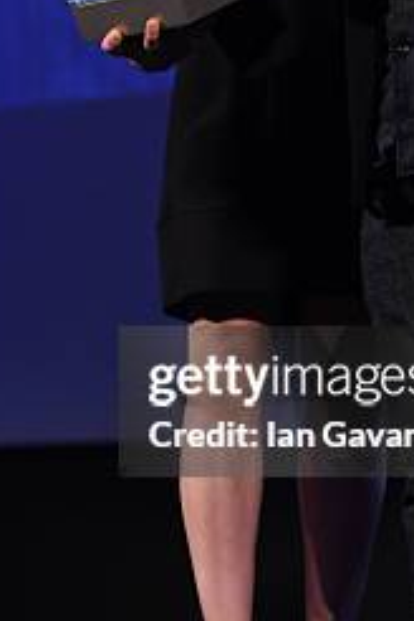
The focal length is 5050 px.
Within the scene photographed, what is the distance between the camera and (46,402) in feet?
26.0

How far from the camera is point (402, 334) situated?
442cm

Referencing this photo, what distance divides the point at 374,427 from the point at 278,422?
221 centimetres

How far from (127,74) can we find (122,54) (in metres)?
3.09

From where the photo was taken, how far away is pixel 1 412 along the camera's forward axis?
8.04 m

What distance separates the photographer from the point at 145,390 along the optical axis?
752 cm

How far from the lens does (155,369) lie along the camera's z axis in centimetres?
756

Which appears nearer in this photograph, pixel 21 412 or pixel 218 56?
pixel 218 56

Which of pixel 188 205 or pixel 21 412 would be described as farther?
pixel 21 412

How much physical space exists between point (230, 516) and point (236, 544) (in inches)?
1.2

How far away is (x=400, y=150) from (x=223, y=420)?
0.70 m

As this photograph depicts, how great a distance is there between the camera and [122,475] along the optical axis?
26.2ft

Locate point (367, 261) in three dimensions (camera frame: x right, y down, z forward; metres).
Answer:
(0.14, -0.04, 4.48)

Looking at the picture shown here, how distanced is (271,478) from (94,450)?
0.31 meters

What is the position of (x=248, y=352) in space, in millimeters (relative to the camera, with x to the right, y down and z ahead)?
(41, 41, 4984)

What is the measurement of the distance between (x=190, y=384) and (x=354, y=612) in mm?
285

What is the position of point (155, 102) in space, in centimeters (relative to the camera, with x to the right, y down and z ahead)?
(-8, -32, 774)

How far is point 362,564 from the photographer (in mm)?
5085

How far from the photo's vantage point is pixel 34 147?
8013mm

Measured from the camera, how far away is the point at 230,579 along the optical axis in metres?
5.00
